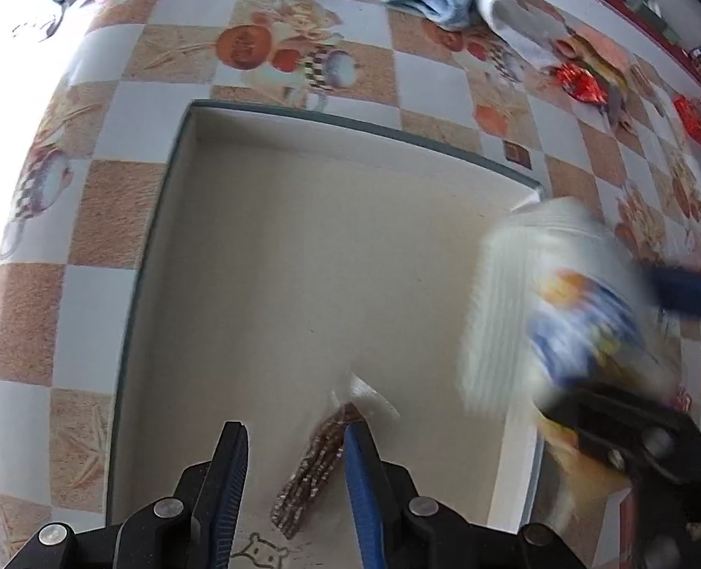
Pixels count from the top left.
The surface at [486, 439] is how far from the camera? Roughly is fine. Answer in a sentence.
The surface at [486, 439] sits about 8 inches away.

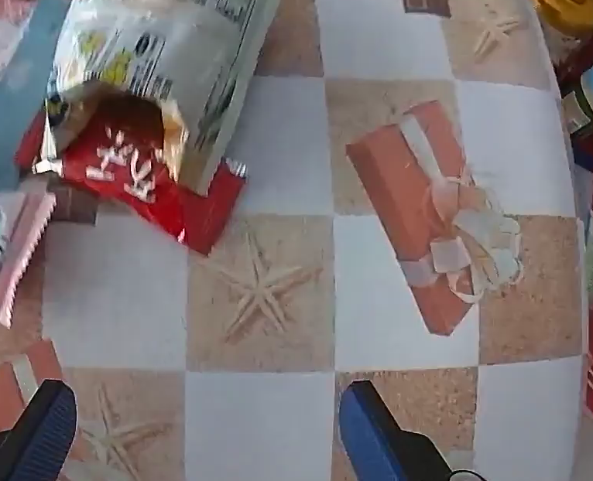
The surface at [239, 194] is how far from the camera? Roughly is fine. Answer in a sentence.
The surface at [239, 194] sits about 8 inches away.

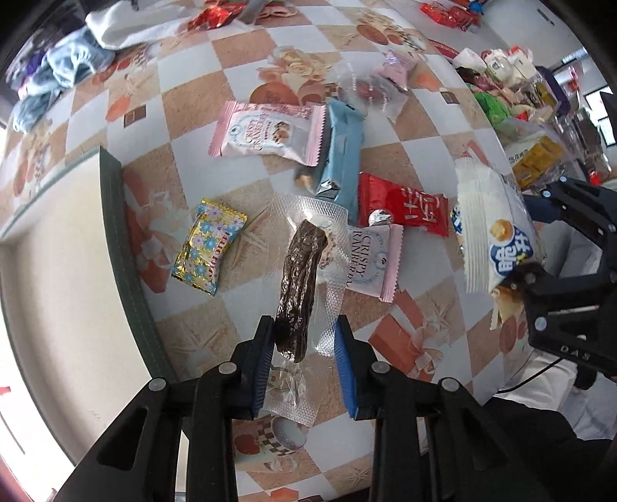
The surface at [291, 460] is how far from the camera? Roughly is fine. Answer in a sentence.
The surface at [291, 460] sits about 6 inches away.

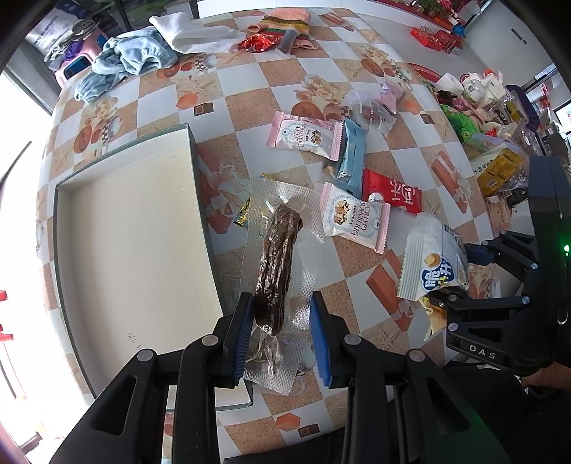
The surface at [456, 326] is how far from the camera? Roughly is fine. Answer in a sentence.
The surface at [456, 326] sits about 4 inches away.

